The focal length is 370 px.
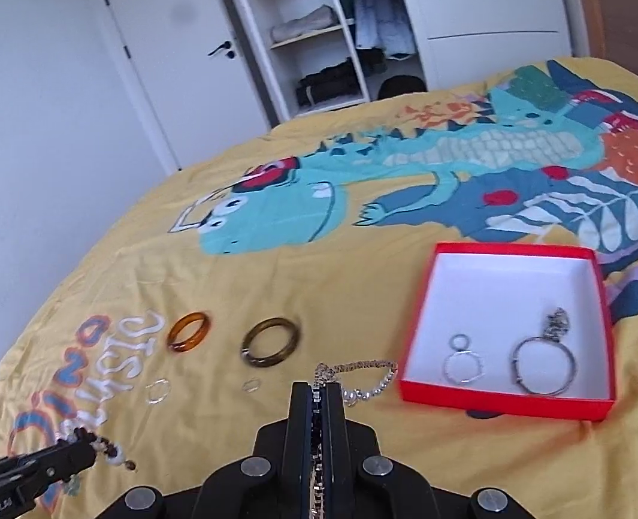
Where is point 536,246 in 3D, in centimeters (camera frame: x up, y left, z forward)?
(2.2, -25.6, 38.4)

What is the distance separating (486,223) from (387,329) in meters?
0.23

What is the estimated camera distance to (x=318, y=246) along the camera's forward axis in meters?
0.59

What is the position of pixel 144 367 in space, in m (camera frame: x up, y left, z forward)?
(-0.153, 0.257, 0.482)

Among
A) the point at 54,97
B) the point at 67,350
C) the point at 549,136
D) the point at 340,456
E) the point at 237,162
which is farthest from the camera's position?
the point at 54,97

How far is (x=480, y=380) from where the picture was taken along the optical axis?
31.6 cm

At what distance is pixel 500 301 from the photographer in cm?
38.4

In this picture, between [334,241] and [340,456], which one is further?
[334,241]

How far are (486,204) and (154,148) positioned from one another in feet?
8.07

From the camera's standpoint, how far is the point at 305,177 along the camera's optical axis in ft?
2.78

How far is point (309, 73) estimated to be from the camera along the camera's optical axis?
1889 millimetres

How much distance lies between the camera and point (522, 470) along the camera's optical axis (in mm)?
227

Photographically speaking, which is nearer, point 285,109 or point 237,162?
point 237,162

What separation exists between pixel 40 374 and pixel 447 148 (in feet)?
3.18

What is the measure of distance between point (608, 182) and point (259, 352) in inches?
24.60

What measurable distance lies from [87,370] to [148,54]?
7.350 ft

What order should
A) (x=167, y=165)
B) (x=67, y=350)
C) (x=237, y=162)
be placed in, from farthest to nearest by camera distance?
(x=167, y=165) > (x=237, y=162) > (x=67, y=350)

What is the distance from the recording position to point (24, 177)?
4.544ft

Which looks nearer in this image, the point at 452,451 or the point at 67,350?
the point at 452,451

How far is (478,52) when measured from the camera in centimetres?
131.4

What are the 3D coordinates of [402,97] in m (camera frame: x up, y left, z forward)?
(0.577, -0.292, 1.201)

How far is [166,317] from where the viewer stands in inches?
22.35

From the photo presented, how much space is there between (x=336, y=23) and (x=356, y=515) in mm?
1797
